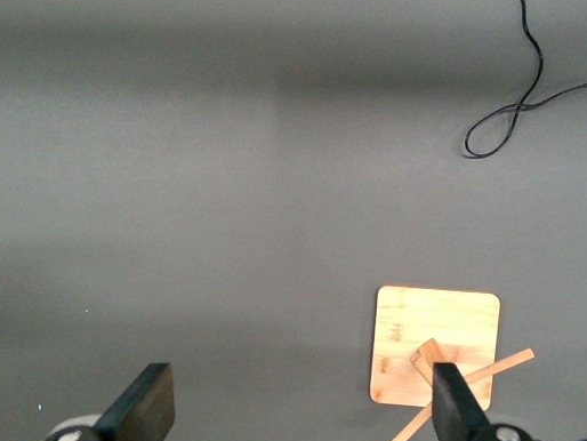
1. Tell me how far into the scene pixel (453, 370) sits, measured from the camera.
0.137 m
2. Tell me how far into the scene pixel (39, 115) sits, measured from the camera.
0.641 m
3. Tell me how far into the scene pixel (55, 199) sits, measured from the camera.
0.645 m
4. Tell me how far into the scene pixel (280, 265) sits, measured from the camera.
0.608 m
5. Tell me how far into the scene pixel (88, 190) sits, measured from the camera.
0.638 m
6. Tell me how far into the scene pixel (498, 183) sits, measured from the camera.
0.566 m
